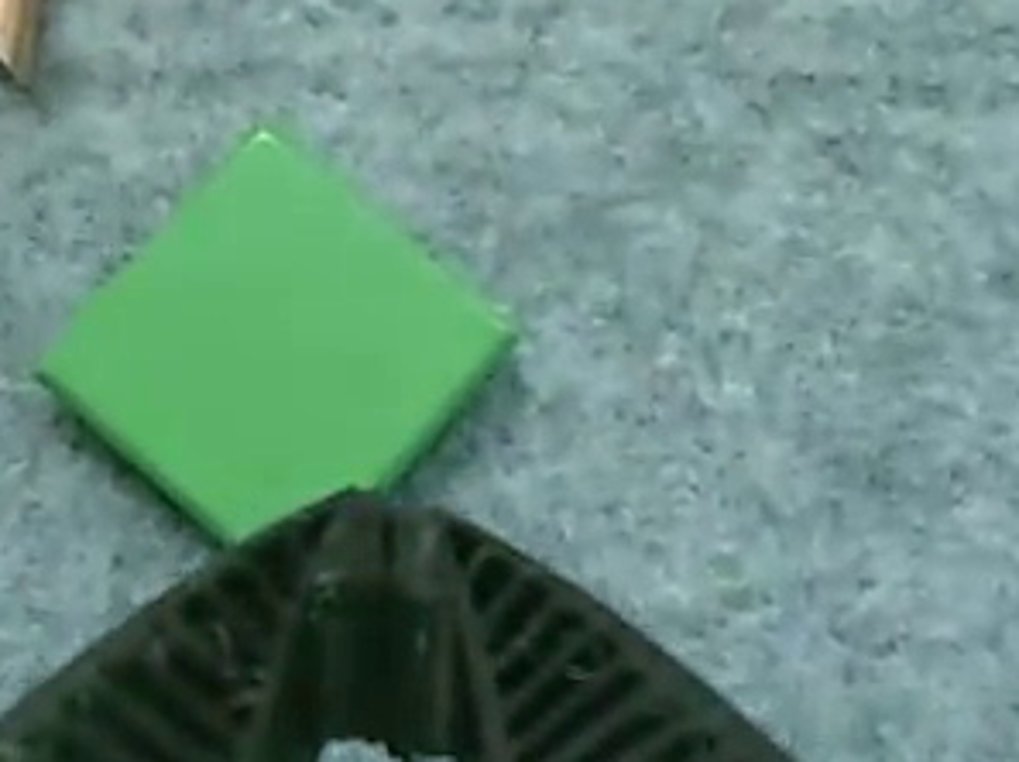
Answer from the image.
width of the green square?
Around 0.034 metres.
How far back from the lens is the green square?
Around 0.157 metres.
